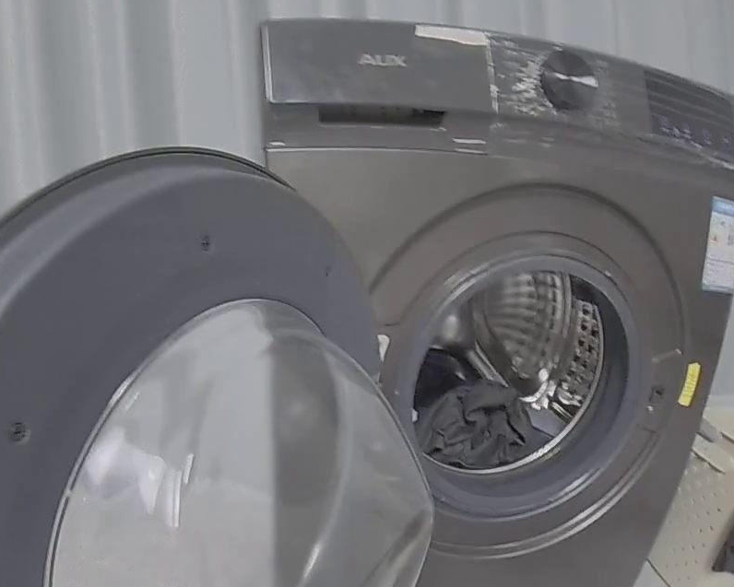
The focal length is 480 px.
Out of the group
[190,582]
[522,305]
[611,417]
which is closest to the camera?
[190,582]

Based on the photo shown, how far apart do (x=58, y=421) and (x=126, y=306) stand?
2.24 inches

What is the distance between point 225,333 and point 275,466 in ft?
0.245

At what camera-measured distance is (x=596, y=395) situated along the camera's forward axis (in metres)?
0.643

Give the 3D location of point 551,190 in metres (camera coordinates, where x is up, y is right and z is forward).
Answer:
(0.110, 0.193, 0.511)

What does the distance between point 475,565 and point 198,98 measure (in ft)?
3.027

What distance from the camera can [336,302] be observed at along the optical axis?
36.0 centimetres

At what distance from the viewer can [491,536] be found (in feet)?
1.937

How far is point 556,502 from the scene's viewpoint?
1.963ft

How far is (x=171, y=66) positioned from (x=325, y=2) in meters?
0.315

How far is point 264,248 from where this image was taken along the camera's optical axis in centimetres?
27.1

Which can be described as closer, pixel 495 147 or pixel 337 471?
pixel 337 471

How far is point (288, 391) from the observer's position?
0.834 ft

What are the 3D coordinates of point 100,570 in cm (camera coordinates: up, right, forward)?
(-11.9, -11.1, 15.9)

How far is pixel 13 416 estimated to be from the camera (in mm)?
134

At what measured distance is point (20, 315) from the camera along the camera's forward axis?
138 mm

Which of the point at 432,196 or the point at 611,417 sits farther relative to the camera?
the point at 611,417

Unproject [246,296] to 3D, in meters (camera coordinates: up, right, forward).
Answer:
(0.000, -0.066, 0.260)

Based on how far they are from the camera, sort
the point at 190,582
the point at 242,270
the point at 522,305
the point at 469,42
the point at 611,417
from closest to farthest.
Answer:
the point at 190,582
the point at 242,270
the point at 469,42
the point at 611,417
the point at 522,305

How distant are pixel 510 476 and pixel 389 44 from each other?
1.784 feet

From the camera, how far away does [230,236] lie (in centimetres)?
24.3

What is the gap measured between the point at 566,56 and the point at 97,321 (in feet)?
1.628

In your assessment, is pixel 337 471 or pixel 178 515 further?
pixel 337 471
